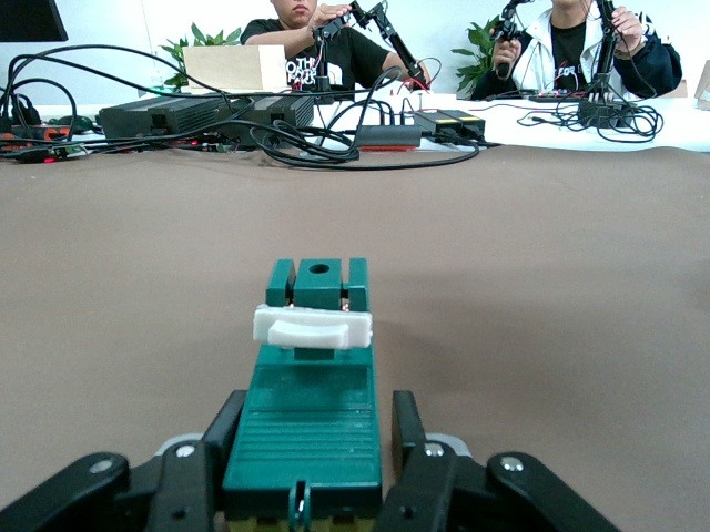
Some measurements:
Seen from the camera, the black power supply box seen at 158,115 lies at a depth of twenty-five inches.
